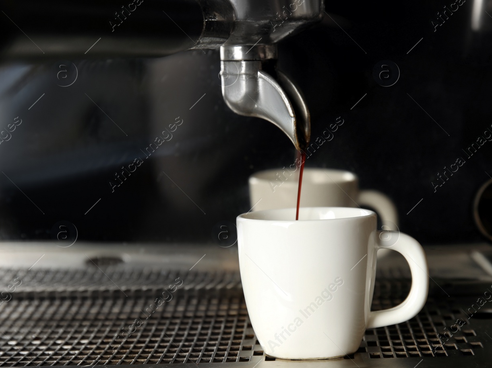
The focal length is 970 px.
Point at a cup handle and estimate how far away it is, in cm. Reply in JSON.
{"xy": [416, 276], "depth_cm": 42.8}
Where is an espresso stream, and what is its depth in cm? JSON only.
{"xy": [300, 181], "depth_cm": 44.2}
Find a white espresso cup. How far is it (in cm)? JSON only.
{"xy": [319, 279], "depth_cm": 40.9}
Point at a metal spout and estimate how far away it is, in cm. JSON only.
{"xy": [266, 98], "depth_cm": 41.8}
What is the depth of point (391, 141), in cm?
49.9
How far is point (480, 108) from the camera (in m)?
0.499
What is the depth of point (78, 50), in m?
0.328
